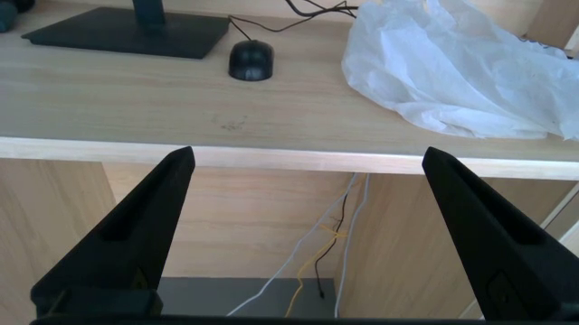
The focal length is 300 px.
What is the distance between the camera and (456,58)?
0.848 ft

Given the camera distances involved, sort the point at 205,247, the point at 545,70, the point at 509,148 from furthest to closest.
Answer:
the point at 205,247 > the point at 509,148 > the point at 545,70

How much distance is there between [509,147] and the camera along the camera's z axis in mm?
261

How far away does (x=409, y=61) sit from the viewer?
27.8 cm

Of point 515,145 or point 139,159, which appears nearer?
point 139,159

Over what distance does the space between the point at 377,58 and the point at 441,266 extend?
0.391 m

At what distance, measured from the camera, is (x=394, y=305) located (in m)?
0.670

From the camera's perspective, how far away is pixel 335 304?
43.58 inches

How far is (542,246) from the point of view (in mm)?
78

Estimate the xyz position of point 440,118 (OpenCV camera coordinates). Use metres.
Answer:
(0.142, -0.047, 0.270)

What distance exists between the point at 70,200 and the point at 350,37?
722 mm

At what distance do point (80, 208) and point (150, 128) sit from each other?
64.3 centimetres

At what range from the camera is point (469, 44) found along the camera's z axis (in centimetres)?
25.4

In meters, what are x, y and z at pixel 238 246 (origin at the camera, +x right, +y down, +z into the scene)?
(-0.179, 0.283, 1.057)

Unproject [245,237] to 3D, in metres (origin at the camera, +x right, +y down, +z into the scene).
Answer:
(-0.148, 0.243, 1.027)

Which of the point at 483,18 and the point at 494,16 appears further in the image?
the point at 494,16

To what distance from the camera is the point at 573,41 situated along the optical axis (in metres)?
0.590

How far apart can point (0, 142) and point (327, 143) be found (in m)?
0.252

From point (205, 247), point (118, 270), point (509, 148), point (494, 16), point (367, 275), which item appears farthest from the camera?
point (205, 247)

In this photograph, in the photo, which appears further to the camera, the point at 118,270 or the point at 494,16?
the point at 494,16

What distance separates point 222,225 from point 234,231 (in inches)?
2.02

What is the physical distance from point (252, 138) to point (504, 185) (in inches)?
13.68

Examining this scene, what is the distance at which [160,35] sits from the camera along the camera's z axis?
1.382ft
